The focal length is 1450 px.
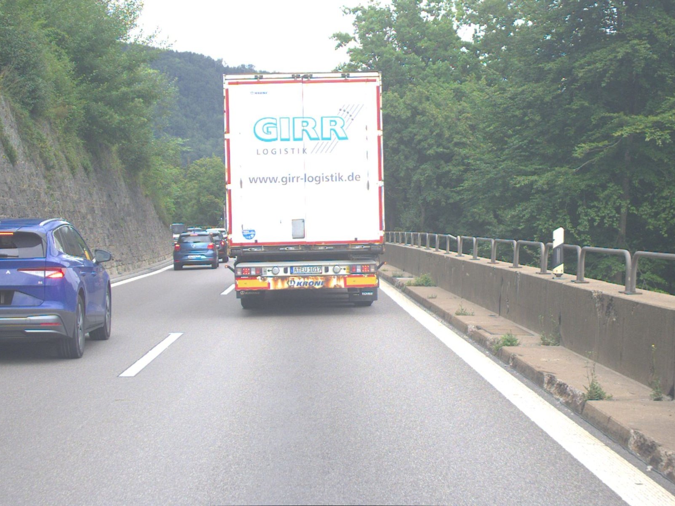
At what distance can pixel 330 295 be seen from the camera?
80.6 feet

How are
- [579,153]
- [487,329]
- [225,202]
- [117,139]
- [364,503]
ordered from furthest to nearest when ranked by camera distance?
1. [579,153]
2. [117,139]
3. [225,202]
4. [487,329]
5. [364,503]

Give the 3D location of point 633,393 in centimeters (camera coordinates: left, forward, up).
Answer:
(-244, 1196, -115)

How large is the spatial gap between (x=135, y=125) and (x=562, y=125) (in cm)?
1684

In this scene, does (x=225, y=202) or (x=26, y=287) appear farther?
(x=225, y=202)

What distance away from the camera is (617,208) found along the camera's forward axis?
5465 centimetres

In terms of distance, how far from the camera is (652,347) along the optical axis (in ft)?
40.5

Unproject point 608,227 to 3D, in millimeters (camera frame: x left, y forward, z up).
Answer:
(-10978, 58793, 1017)

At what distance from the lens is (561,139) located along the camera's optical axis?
5722 centimetres

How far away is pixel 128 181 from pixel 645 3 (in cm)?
2301

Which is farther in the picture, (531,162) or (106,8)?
(531,162)

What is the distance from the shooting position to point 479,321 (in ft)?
65.9

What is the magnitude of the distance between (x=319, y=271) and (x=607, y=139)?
142 feet

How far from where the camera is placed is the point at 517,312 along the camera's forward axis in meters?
20.7

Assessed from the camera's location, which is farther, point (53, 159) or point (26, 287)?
point (53, 159)

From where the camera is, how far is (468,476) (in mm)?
8745

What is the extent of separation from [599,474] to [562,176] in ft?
151

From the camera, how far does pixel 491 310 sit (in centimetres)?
2225

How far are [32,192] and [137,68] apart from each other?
15592 mm

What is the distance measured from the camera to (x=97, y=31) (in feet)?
161

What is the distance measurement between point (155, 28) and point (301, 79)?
96.5 ft

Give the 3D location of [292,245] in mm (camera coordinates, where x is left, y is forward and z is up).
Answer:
(695, 22576, 114)

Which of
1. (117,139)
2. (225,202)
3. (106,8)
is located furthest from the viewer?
(117,139)
